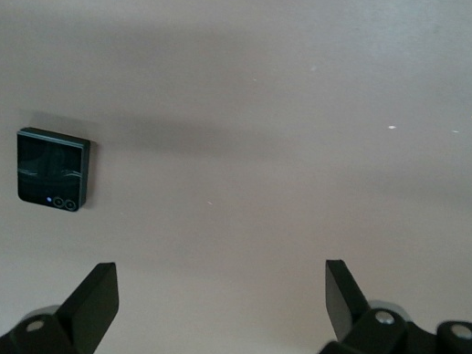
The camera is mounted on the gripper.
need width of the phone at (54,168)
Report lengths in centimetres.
7.5 centimetres
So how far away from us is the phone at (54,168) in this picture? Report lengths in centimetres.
37.3 centimetres
